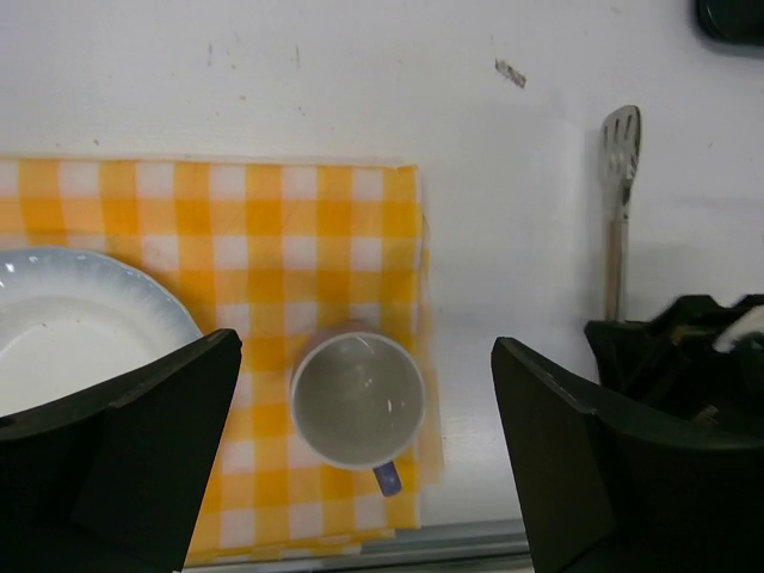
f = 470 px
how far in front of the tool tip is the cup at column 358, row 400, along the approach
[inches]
roughly 2.9 inches
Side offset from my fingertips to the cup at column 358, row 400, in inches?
left: 0.5 inches
